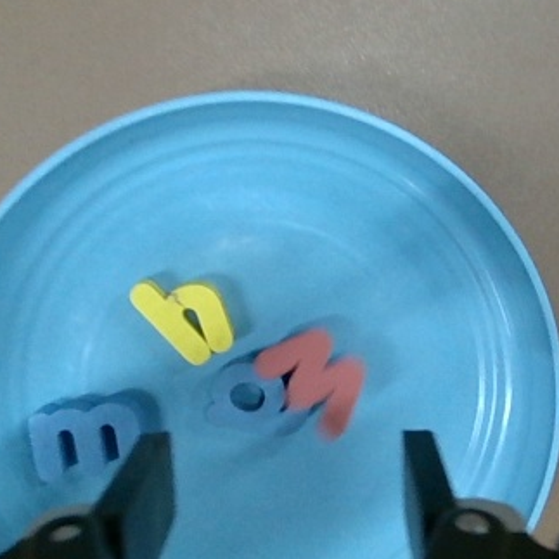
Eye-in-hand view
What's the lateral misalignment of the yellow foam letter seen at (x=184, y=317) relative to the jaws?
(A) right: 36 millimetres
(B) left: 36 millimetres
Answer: B
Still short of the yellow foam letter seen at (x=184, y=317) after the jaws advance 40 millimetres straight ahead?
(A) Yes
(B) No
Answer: A
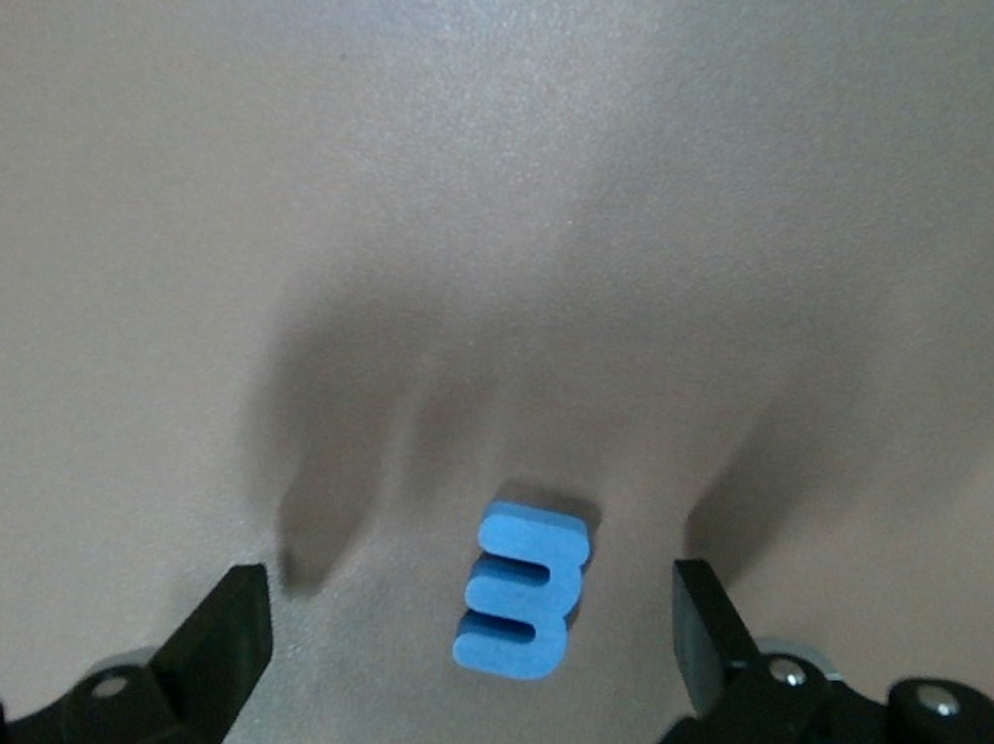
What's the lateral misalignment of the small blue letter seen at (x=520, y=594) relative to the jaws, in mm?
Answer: Right: 11 millimetres
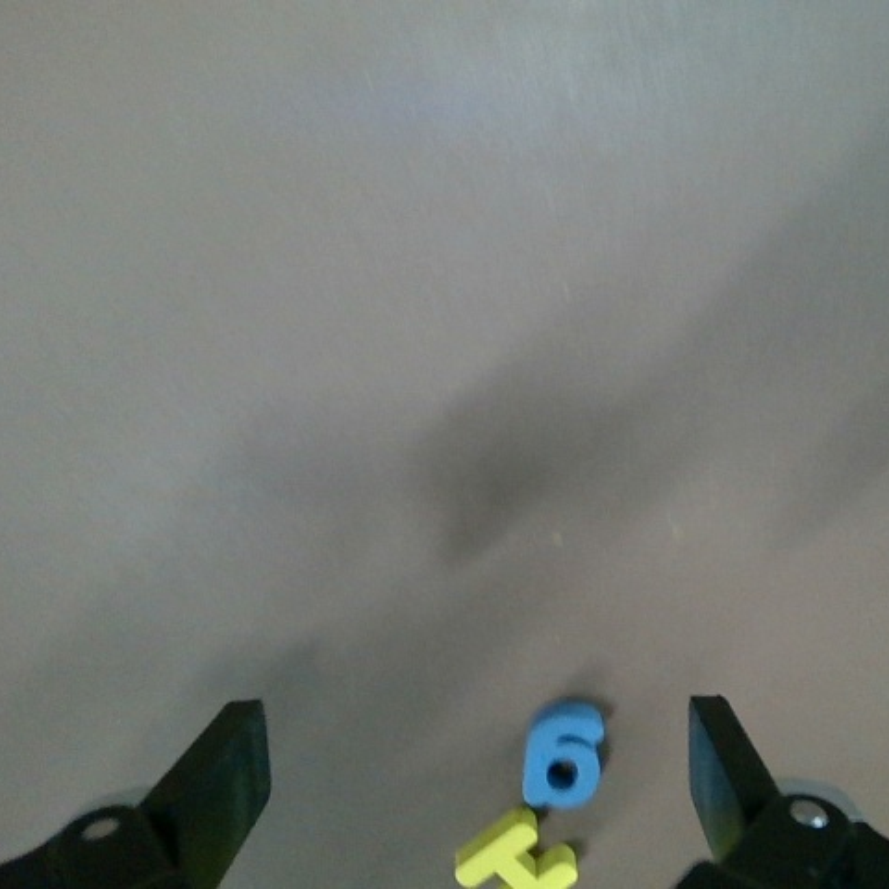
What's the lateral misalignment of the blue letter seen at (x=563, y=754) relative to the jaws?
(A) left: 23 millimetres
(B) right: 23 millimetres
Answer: B
